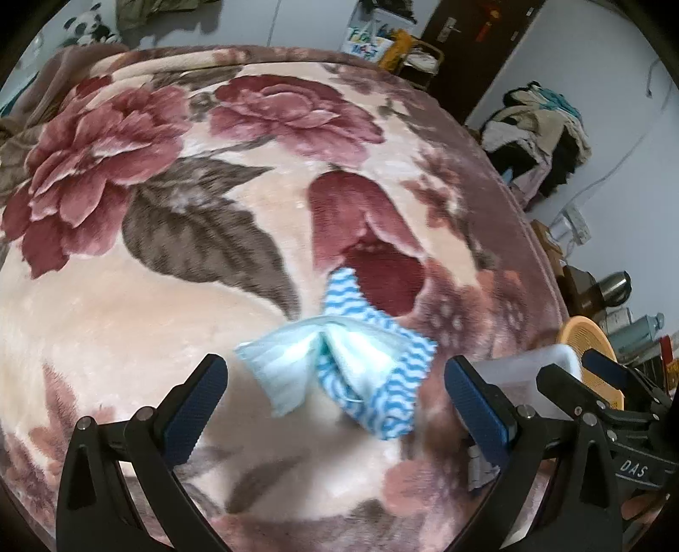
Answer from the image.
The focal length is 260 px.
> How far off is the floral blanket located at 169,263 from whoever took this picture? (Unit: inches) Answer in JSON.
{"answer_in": 10.7}
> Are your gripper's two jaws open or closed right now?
They are open, with a wide gap between them.
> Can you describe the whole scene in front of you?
I'm looking down at a soft surface covered with a flower-patterned blanket, with a few light blue fabric items lying between my gripper's jaws. Behind it are a pale wall, a dark door and a heap of clothes. Various household items are crowded together on the right.
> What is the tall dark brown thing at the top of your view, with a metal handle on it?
A door.
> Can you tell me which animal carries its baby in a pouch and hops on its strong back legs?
That is a kangaroo.
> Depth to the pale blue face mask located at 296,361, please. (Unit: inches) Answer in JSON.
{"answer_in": 8.7}
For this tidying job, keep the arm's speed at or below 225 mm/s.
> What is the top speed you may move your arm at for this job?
My arm may move at up to 225 mm/s.
